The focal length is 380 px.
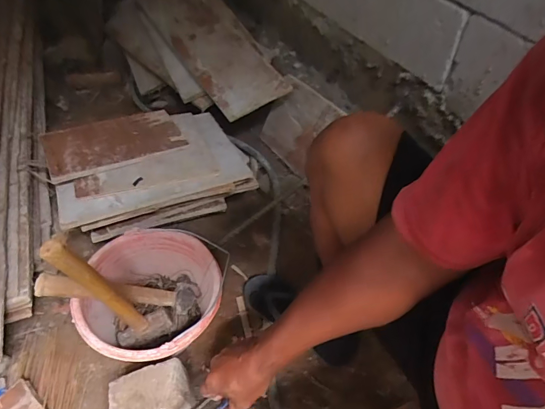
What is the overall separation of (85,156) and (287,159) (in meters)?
0.60

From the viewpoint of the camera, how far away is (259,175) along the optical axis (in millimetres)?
1159

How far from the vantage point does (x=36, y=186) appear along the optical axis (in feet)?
3.21

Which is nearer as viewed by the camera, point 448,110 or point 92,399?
point 92,399

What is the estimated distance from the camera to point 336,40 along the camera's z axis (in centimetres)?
111.7

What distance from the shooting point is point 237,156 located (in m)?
0.99

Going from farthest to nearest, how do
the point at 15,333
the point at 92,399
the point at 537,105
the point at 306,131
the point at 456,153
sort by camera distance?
the point at 306,131 → the point at 15,333 → the point at 92,399 → the point at 456,153 → the point at 537,105

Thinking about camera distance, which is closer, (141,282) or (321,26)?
(141,282)

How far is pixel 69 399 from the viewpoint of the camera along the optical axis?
671mm

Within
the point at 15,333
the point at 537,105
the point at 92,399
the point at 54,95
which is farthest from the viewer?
the point at 54,95

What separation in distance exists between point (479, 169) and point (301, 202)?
778 millimetres

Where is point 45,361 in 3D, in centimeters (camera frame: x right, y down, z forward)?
(-44.0, 30.5, 70.2)

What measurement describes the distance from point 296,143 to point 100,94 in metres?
0.90

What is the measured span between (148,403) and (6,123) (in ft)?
2.86

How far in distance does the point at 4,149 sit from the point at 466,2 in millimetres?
1083

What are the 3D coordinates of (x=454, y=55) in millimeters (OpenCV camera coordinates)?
(338, -277, 728)

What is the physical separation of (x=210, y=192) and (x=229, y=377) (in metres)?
0.47

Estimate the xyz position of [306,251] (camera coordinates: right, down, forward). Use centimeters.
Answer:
(9.1, 13.0, 103.2)

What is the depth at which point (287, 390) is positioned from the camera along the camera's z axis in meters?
0.72

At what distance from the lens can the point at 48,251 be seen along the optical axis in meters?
0.46

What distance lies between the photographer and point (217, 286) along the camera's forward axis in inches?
27.08

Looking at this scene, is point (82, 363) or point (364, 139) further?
point (82, 363)

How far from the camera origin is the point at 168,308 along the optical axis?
74.5cm
